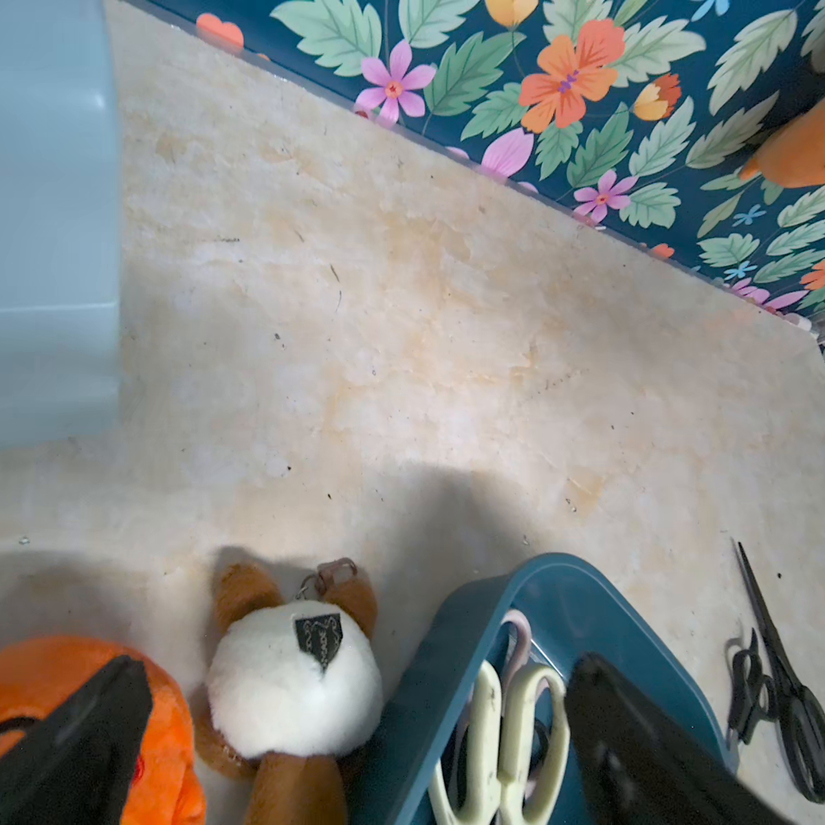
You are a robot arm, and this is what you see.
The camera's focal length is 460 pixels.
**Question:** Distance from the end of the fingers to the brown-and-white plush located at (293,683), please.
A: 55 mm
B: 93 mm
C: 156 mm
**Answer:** B

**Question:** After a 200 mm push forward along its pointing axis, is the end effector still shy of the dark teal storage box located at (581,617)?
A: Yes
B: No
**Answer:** B

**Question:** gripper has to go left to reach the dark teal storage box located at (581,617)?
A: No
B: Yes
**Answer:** A

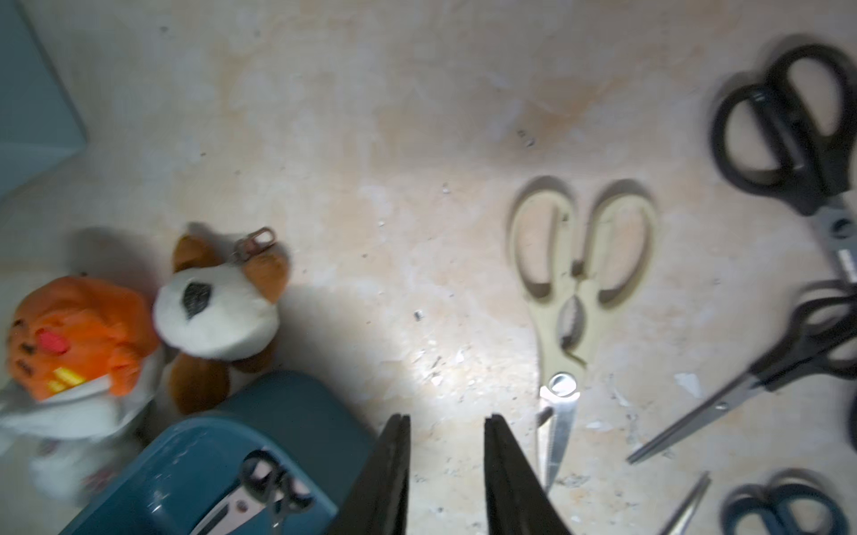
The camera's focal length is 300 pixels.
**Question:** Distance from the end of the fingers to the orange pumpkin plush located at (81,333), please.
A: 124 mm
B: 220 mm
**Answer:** B

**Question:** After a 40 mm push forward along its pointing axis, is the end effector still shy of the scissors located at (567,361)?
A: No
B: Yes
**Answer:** B

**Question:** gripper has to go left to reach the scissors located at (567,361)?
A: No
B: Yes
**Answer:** A

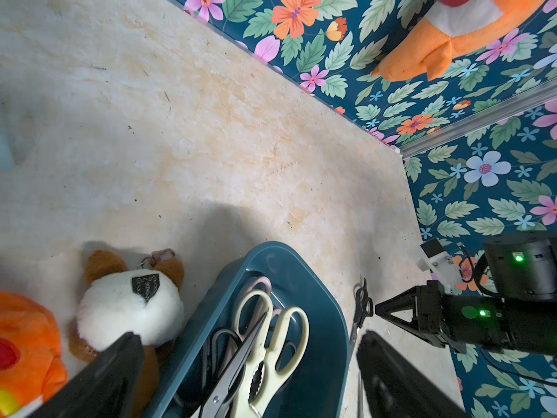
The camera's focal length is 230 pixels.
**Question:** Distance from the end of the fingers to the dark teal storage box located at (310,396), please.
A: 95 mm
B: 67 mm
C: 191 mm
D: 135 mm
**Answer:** C

